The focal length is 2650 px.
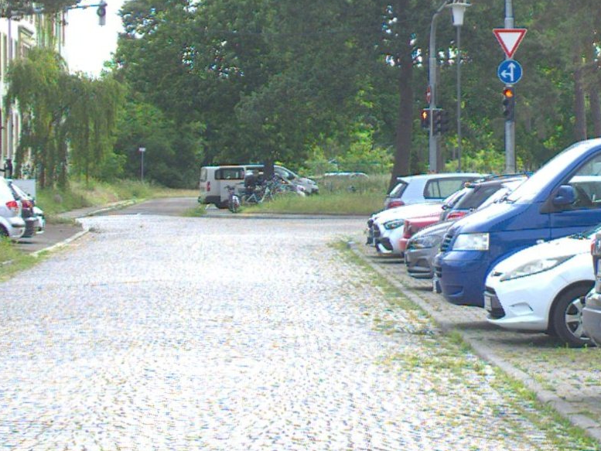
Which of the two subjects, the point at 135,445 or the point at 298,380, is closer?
the point at 135,445

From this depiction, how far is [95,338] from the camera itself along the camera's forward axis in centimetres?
2380

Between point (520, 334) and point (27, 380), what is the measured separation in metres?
7.77

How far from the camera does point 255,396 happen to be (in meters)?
17.7

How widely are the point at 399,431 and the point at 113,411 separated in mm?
1970

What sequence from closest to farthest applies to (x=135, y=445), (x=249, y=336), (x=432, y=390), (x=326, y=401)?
(x=135, y=445) < (x=326, y=401) < (x=432, y=390) < (x=249, y=336)

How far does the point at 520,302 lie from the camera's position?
24.1 meters

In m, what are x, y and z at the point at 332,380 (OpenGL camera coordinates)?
(0.24, -1.11, -19.15)

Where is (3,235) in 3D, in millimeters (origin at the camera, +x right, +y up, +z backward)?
(-5213, -172, -46762)

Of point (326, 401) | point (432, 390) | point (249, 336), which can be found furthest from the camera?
point (249, 336)

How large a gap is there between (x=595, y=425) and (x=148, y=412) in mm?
2785

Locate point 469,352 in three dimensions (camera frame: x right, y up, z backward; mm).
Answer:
(1491, -1107, -23274)

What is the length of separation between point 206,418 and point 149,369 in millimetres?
3896

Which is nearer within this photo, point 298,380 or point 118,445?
point 118,445

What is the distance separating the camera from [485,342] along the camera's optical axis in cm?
2472

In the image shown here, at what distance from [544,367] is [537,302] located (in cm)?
260

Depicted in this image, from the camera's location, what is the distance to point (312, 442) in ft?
48.3

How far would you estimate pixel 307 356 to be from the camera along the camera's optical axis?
73.5 feet

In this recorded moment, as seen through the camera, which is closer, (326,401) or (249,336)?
(326,401)

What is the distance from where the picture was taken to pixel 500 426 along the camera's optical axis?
1639cm

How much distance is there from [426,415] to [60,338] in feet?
25.0

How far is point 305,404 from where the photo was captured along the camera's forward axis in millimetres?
16962

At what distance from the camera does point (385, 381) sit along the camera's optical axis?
1937 cm
